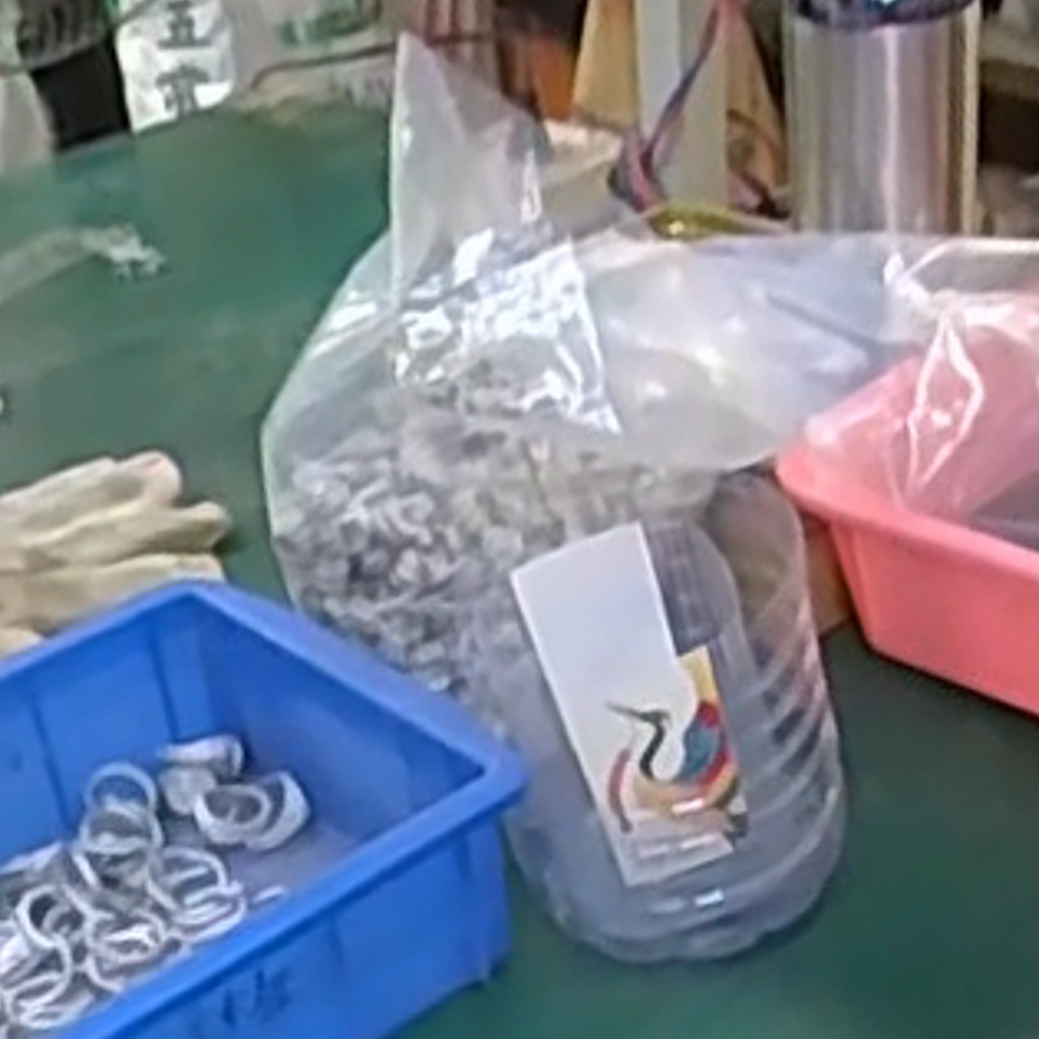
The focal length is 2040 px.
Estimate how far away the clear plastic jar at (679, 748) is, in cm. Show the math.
Edges: (712, 482), (709, 961)
Actual size ≈ 14.7 cm
Apparent size = √((712 - 709)² + (961 - 482)²) = 479 px
Distance = focal length · actual size / apparent size = 2040 · 14.7 / 479 = 62.6 cm
